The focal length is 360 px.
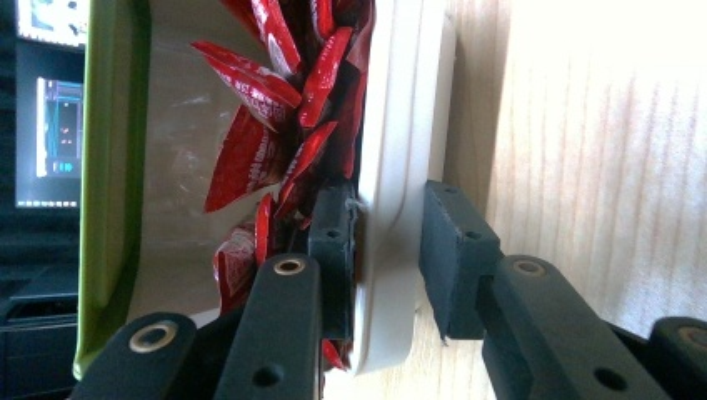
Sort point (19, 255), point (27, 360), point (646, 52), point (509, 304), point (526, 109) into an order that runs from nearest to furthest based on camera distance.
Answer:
point (509, 304), point (646, 52), point (526, 109), point (27, 360), point (19, 255)

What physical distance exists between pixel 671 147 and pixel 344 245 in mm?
84

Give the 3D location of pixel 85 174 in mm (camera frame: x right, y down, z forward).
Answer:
(-80, -8, 107)

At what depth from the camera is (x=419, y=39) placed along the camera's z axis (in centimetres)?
9.7

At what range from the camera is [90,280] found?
0.112 metres

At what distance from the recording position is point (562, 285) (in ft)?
0.215

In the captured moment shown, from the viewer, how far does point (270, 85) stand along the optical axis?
0.104 meters

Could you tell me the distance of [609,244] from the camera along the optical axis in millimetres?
100

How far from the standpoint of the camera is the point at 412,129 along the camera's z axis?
0.323ft

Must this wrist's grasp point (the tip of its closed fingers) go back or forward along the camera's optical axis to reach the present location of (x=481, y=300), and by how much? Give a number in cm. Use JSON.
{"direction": "back", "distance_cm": 3.8}

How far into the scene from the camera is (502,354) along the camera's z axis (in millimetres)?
67

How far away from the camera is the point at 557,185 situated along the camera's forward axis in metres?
0.114

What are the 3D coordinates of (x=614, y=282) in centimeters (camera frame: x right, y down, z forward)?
(7.2, 2.3, 9.9)

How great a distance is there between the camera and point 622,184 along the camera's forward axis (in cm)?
9.7

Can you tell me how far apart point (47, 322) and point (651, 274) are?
143.2 centimetres

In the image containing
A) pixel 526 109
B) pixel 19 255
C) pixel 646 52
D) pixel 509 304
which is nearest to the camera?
pixel 509 304

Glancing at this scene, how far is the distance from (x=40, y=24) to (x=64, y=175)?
606mm

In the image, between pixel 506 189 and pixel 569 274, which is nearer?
pixel 569 274

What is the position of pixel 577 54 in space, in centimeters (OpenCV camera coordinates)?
(6.8, -4.4, 10.8)

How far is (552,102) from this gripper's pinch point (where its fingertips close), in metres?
0.067

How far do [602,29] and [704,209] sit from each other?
0.182 ft

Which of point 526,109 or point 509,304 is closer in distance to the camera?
point 509,304

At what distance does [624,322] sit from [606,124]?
5.5cm

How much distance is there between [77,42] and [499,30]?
1.840 m

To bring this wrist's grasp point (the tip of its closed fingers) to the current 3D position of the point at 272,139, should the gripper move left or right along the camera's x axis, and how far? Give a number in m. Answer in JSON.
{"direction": "left", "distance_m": 0.037}

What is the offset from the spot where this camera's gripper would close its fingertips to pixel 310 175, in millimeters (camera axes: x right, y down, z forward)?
(-23, -15, 5)

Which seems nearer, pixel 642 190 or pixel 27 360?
pixel 642 190
